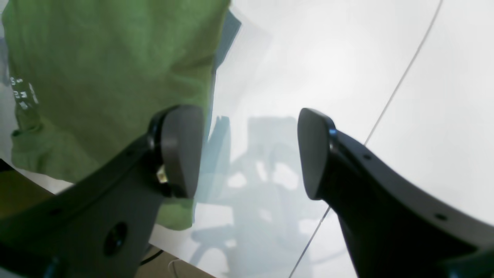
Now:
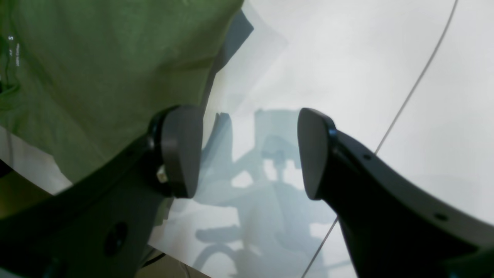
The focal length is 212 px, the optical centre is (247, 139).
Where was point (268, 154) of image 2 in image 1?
[260, 156]
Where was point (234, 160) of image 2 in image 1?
[231, 161]
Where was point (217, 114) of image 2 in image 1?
[217, 117]
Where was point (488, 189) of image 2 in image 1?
[455, 189]
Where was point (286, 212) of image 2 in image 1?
[277, 211]
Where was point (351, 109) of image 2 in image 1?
[335, 116]
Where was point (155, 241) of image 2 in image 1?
[155, 239]
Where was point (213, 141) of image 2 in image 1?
[213, 143]
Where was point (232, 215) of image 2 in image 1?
[228, 214]
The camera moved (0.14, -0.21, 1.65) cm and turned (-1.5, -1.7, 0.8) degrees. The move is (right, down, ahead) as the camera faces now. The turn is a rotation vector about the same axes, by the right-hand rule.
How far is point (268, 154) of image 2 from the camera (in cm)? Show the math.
Match in image 1: (260, 156)
Lens distortion: small
With the camera's turn undone = (260, 156) rotated by (1.5, 1.7, -0.8) degrees = (266, 150)
Shift in y = 150 − 154 = -4 px, too small to triangulate
Estimated depth ≈ 17.9 cm
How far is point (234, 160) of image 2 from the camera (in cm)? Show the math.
Match in image 1: (231, 161)
Lens distortion: small
With the camera's turn undone = (231, 161) rotated by (1.5, 1.7, -0.8) degrees = (238, 156)
Shift in x = 238 − 234 = 4 px, too small to triangulate
Estimated depth ≈ 18.8 cm
